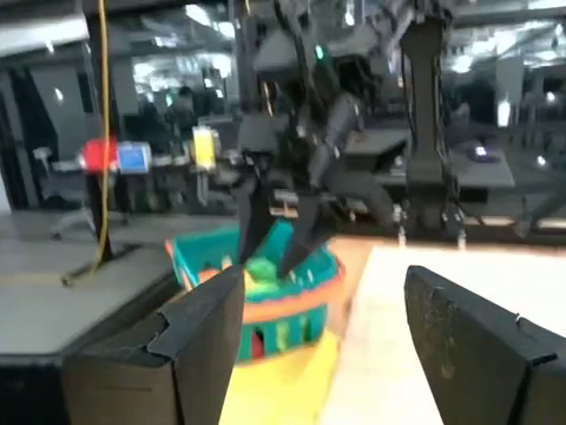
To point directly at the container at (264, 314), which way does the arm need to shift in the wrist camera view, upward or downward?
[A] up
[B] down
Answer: B
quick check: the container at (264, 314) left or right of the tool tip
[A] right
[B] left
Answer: B
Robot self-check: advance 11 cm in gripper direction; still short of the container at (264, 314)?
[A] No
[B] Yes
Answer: B
